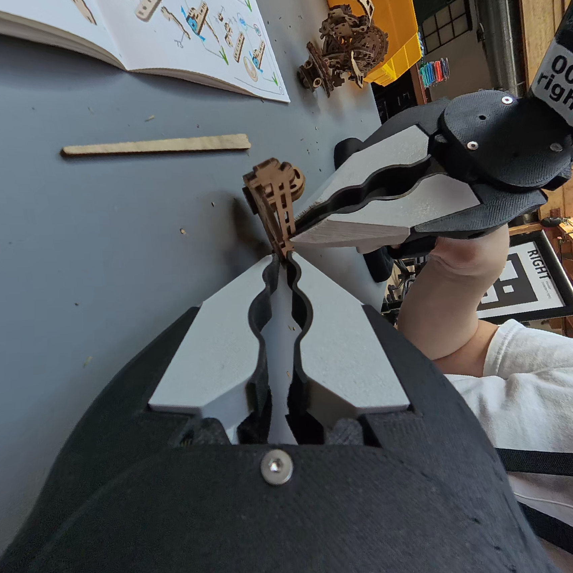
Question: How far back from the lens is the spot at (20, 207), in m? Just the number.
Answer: 0.073

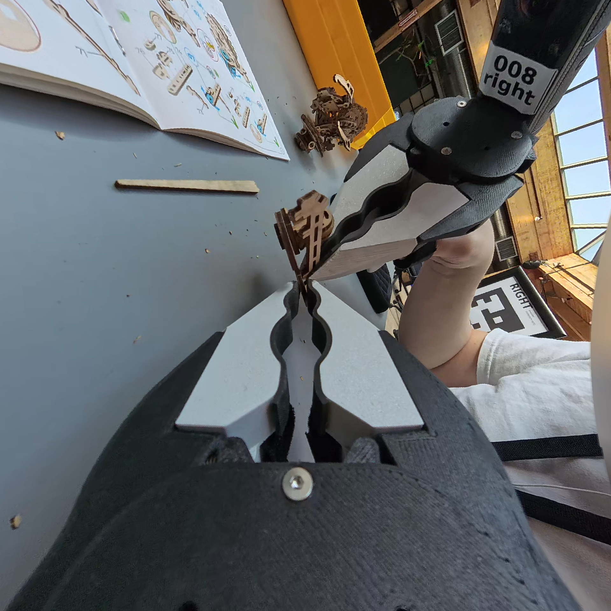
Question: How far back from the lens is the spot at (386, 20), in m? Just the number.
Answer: 4.769

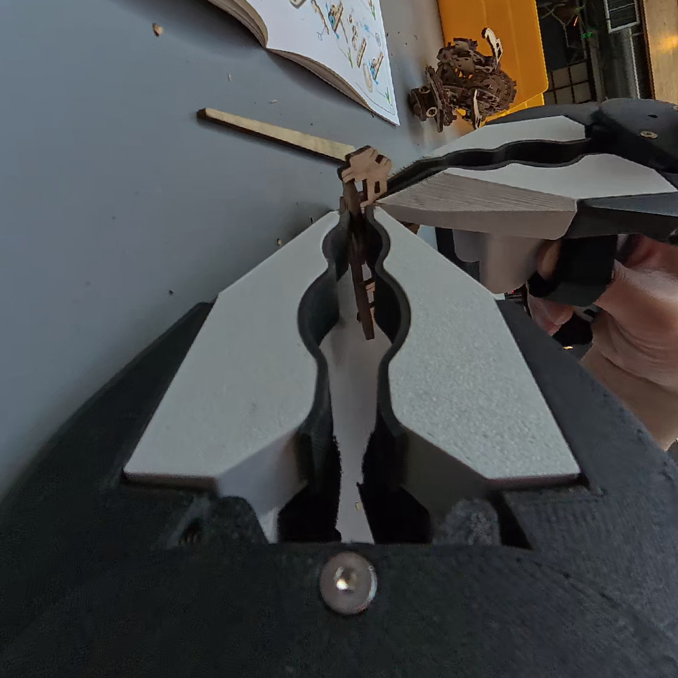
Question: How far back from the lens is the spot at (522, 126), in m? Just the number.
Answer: 0.175

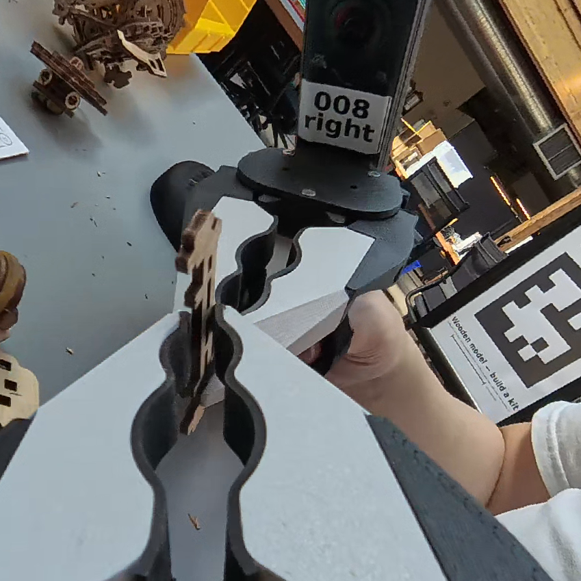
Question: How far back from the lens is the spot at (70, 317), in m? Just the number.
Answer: 0.204

